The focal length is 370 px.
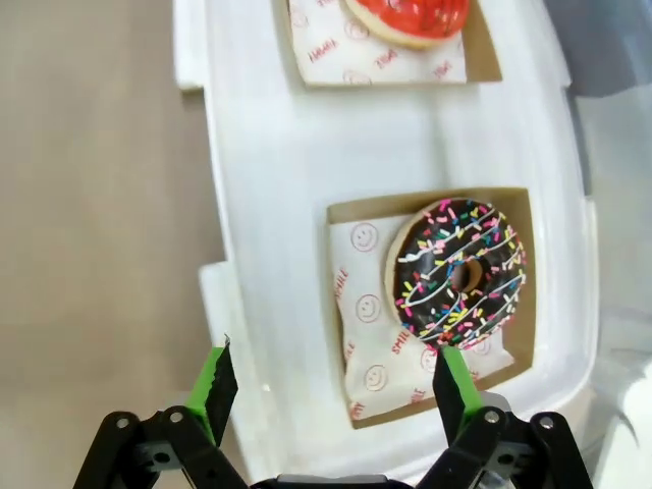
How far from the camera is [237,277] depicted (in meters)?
0.190

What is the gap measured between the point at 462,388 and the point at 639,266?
255mm

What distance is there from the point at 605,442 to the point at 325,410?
1.493 ft

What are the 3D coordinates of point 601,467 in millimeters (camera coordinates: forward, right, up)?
(370, 410, -318)

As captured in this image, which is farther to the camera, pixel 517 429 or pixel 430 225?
pixel 430 225

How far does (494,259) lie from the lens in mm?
205

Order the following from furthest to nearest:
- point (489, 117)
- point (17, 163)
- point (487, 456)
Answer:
point (489, 117) > point (17, 163) > point (487, 456)

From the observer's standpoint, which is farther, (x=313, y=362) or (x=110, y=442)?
(x=313, y=362)

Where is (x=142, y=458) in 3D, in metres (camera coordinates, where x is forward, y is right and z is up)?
(0.084, -0.052, -0.058)

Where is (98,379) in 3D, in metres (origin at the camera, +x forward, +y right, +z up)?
(0.194, -0.145, -0.080)

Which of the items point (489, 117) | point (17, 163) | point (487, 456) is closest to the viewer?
point (487, 456)

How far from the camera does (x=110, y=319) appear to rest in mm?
195

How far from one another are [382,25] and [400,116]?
60 millimetres

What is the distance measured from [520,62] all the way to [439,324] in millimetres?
222

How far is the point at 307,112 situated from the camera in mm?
209

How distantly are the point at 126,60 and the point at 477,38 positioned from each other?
0.235m

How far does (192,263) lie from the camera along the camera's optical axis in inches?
8.12

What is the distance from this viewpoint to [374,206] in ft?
0.649

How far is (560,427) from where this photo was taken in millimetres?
80

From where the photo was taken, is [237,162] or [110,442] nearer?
[110,442]

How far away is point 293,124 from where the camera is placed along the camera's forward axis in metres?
0.208

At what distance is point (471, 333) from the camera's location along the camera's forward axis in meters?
0.207

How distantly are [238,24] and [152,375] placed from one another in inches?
8.79
